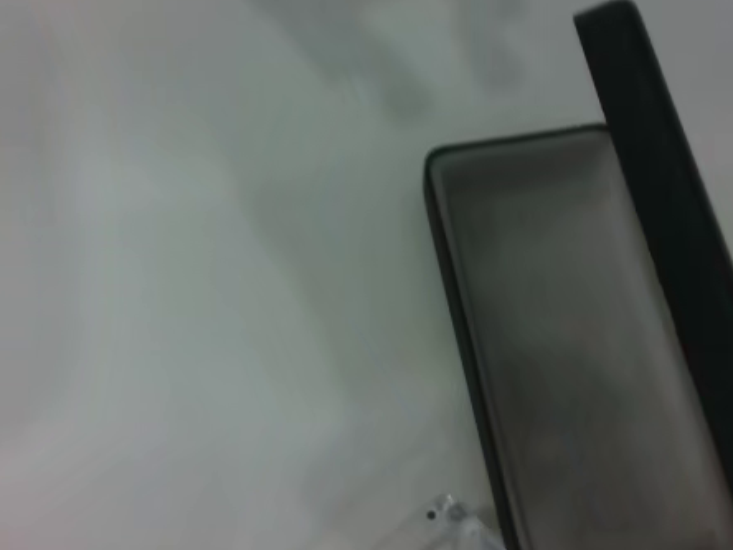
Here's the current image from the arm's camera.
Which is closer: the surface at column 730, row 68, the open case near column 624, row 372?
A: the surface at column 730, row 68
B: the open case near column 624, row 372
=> B: the open case near column 624, row 372
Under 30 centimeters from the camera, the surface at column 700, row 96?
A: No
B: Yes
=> A: No
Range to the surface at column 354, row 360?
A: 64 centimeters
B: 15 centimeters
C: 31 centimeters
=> C: 31 centimeters
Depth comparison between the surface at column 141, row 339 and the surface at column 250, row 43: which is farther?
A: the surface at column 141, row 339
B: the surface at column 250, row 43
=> B: the surface at column 250, row 43
